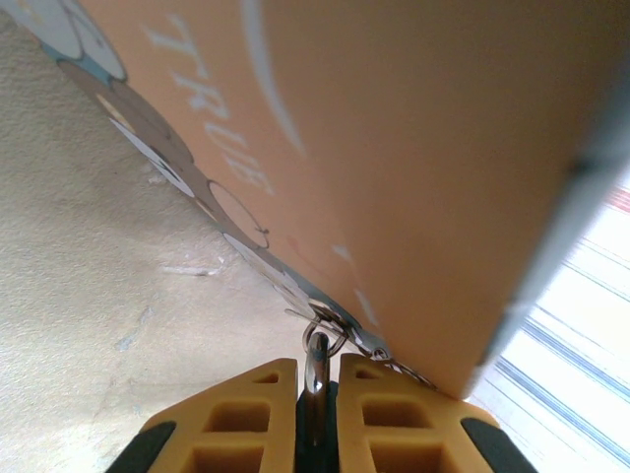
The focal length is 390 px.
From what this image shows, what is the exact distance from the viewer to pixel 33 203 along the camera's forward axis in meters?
0.09

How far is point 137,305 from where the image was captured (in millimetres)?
128

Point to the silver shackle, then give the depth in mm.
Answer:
(317, 360), 79 mm

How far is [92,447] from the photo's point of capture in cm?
15.5

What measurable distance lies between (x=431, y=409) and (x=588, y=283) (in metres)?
0.62

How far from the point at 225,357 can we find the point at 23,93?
0.14m

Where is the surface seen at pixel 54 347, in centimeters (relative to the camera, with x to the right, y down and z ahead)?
(-7.7, 3.3, 11.4)

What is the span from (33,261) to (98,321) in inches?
1.28

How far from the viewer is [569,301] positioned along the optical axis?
1.851 feet

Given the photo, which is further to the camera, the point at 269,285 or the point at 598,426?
the point at 598,426

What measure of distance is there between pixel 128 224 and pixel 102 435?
10.2cm

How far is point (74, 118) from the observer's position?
0.272ft

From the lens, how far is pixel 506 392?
58.1 cm

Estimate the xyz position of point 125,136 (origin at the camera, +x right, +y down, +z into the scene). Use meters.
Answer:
(-0.045, -0.024, 0.092)

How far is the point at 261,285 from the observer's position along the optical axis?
0.563 feet

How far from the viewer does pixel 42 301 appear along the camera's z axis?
10.3cm

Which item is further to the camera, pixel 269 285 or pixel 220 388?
pixel 269 285

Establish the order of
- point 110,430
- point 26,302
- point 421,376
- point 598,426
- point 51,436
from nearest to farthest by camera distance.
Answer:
point 421,376 → point 26,302 → point 51,436 → point 110,430 → point 598,426
